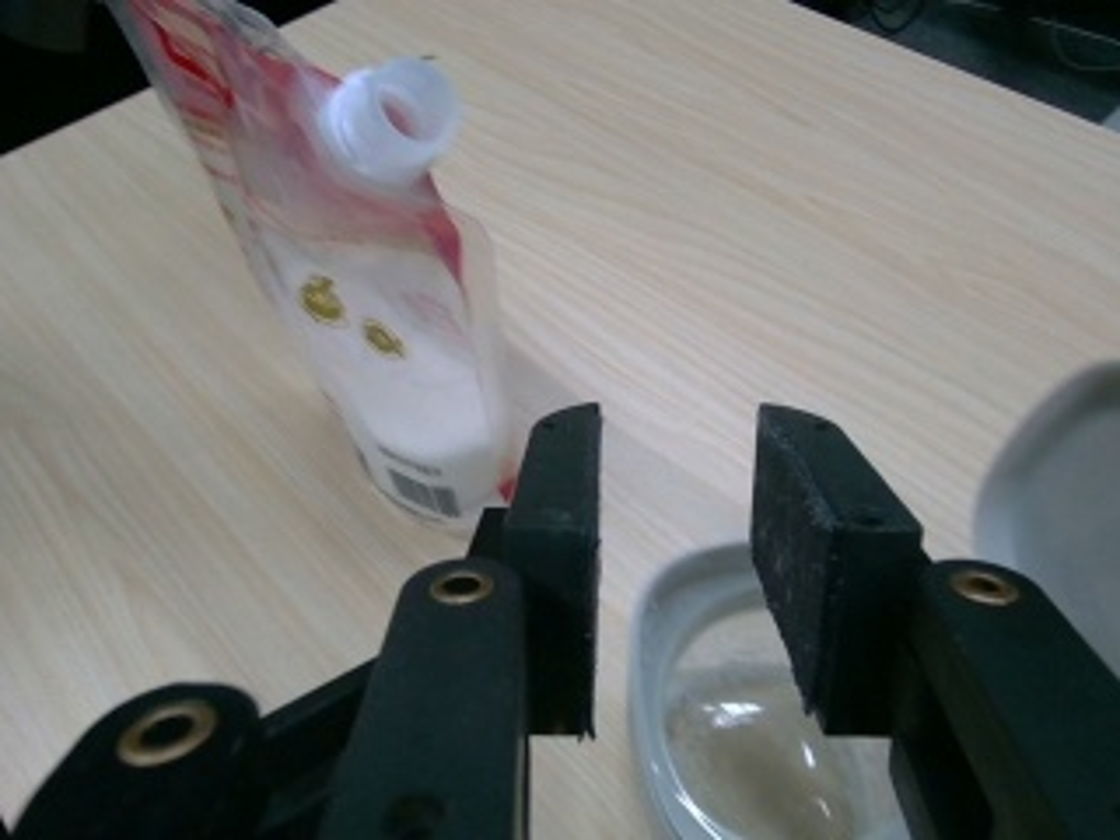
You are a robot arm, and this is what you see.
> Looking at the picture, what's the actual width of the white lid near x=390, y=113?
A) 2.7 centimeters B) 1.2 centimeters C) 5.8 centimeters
A
